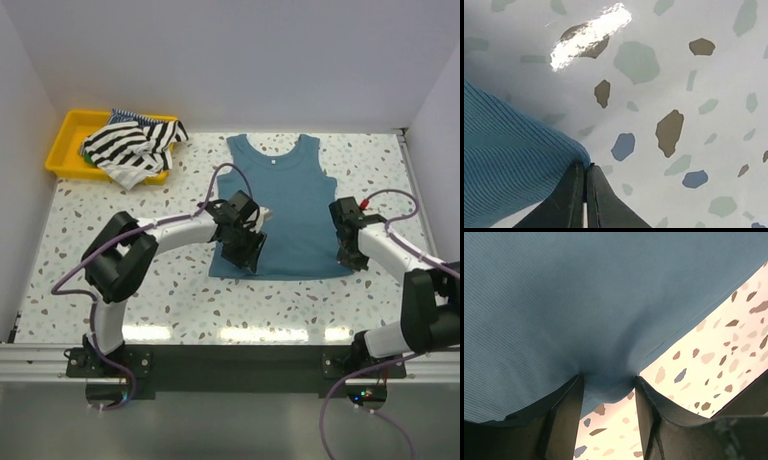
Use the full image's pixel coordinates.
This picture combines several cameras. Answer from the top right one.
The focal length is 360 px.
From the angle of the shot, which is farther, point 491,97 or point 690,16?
point 690,16

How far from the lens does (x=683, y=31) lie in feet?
0.564

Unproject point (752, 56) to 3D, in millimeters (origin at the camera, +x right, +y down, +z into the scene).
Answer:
(68, -29, 189)

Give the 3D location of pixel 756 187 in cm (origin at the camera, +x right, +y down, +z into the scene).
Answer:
(8.5, 4.5, 22.5)

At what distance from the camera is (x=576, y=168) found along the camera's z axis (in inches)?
5.37

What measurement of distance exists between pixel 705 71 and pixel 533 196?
0.103m

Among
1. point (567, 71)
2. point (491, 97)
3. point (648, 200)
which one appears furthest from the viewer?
point (648, 200)

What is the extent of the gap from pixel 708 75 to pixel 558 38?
3.05 inches

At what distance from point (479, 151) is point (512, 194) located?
0.081ft

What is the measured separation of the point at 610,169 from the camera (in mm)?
188

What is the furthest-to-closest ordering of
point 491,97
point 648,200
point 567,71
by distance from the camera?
point 648,200, point 567,71, point 491,97

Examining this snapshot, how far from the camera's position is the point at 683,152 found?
19.8 cm

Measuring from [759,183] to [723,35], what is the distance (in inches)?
3.88

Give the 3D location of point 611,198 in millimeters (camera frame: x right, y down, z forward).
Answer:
(-1, 25, 105)

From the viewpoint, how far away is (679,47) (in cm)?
17.4

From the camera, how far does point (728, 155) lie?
20.9cm

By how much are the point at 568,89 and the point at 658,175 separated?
7.2 centimetres

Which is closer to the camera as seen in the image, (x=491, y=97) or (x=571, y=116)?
(x=491, y=97)

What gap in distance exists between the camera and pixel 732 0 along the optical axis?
17.4 centimetres

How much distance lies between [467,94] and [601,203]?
0.240ft

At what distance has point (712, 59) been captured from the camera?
7.17 inches

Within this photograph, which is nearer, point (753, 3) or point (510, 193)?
point (510, 193)

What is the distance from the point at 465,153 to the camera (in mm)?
147
